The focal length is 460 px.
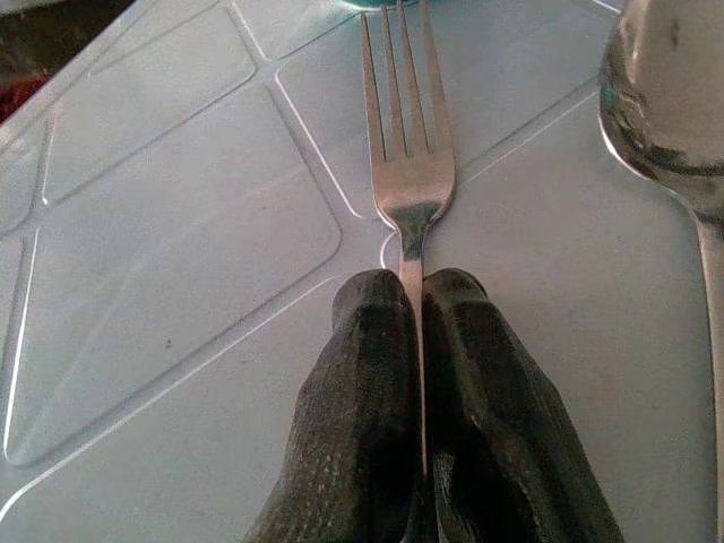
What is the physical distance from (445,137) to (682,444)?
0.300 feet

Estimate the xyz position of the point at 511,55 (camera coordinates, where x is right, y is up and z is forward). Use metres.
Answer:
(0.047, 0.066, 0.143)

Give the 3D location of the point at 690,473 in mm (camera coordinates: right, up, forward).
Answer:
(53, -33, 72)

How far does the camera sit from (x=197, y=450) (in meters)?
0.10

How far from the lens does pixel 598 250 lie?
9.9 cm

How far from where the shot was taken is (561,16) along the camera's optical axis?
0.486 feet

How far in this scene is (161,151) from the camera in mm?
175

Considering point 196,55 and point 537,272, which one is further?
point 196,55

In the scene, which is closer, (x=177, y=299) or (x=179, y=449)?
(x=179, y=449)

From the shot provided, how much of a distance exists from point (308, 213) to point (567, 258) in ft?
0.23

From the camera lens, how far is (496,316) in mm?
82

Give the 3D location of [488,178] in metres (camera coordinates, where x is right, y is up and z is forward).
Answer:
(0.033, 0.023, 0.119)

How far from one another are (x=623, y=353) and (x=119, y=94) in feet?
0.77

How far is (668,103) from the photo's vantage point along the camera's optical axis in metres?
0.10

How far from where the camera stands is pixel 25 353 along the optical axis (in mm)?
133

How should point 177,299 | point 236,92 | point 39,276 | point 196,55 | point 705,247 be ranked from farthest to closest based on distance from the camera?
point 196,55 → point 236,92 → point 39,276 → point 177,299 → point 705,247

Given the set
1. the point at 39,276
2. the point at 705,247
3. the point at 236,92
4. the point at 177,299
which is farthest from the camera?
the point at 236,92

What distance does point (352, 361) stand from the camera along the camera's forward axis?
66 mm

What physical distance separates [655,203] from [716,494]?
6.0 centimetres

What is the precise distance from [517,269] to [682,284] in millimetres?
31

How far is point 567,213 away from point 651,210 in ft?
0.06

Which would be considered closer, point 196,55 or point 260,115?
point 260,115

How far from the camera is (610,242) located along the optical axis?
0.10m
